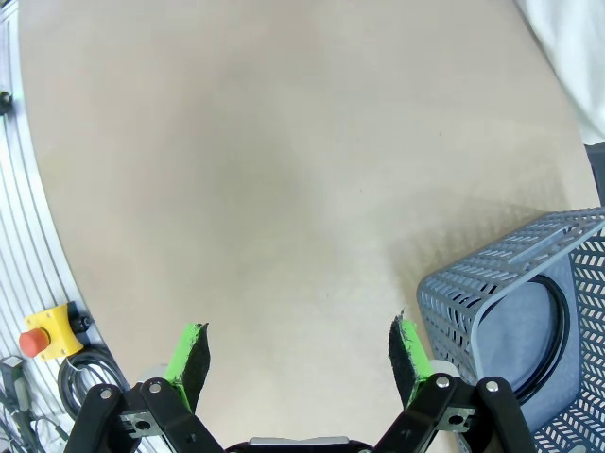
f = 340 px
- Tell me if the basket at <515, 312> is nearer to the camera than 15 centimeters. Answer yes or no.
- No.
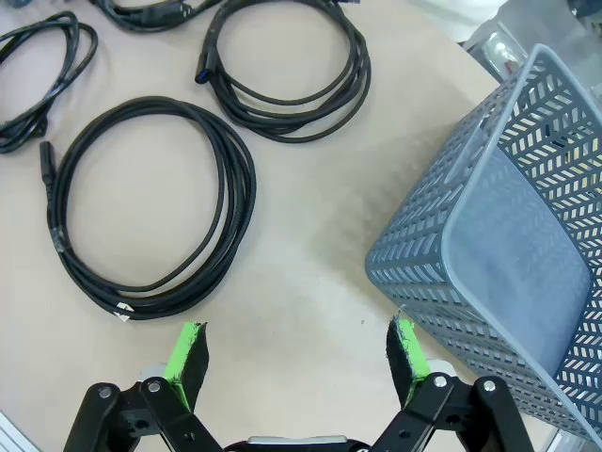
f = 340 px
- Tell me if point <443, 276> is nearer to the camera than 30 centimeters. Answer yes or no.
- Yes.
